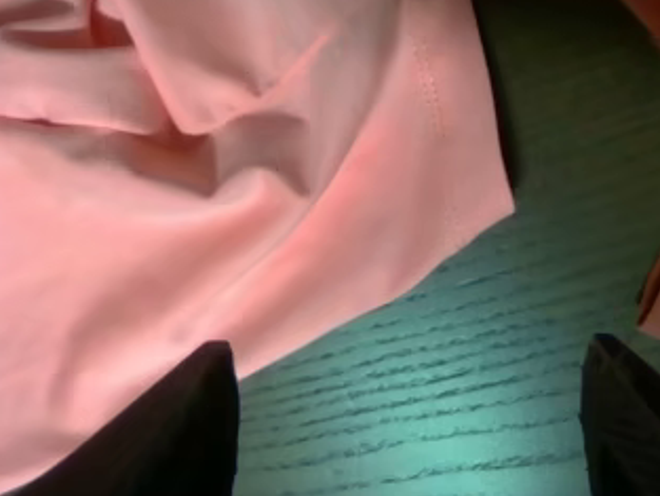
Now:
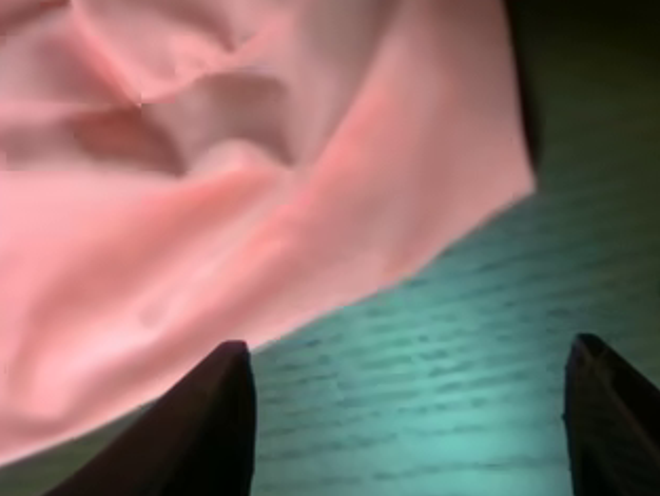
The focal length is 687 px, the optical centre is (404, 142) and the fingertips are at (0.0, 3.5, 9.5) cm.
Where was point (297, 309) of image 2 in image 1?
[312, 323]
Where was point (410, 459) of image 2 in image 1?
[413, 462]
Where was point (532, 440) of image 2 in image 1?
[525, 441]
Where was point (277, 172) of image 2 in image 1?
[294, 199]
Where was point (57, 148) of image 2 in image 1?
[104, 180]
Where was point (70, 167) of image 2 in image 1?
[114, 197]
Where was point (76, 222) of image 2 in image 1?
[117, 248]
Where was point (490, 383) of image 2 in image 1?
[485, 388]
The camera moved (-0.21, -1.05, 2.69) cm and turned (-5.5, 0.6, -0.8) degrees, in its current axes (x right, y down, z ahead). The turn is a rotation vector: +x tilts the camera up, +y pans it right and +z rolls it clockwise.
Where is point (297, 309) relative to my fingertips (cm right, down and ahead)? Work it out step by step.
Match in image 1: (312, 323)
Lens distortion: small
Without the rotation = (312, 323) rotated by (5.5, -0.6, 0.8) degrees = (305, 253)
Shift in y = 253 - 309 = -56 px
Pixels from centre = 253 - 142 = 111 px
Depth = (focal length * move down - pixels from centre * move ahead) / shift = (687 * (-1.05) - 111 * 2.69) / (-56) = (-721.35 - 298.59) / (-56) = -1019.94 / (-56) = 18.2 cm
Right of the camera = (x - centre x) * depth / focal length = (297 - 404) * 18.2 / 687 = -2.8 cm
Down from the camera = (y - centre y) * depth / focal length = (309 - 142) * 18.2 / 687 = 4.4 cm
Offset = (right, down, depth) - fingertips = (-2.8, 4.4, 18.2) - (0.0, 3.5, 9.5) = (-2.8, 0.9, 8.7) cm
Would the fingertips close on that exact spot? no
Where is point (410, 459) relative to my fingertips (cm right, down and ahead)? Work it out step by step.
Match in image 1: (413, 462)
Lens distortion: small
Without the rotation = (413, 462) rotated by (5.5, -0.6, 0.8) degrees = (402, 385)
Shift in y = 385 - 459 = -74 px
Pixels from centre = 385 - 142 = 243 px
Depth = (focal length * move down - pixels from centre * move ahead) / shift = (687 * (-1.05) - 243 * 2.69) / (-74) = (-721.35 - 653.67) / (-74) = -1375.02 / (-74) = 18.6 cm
Right of the camera = (x - centre x) * depth / focal length = (410 - 404) * 18.6 / 687 = 0.2 cm
Down from the camera = (y - centre y) * depth / focal length = (459 - 142) * 18.6 / 687 = 8.6 cm
Offset = (right, down, depth) - fingertips = (0.2, 8.6, 18.6) - (0.0, 3.5, 9.5) = (0.2, 5.1, 9.1) cm
Would the fingertips close on that exact spot? no
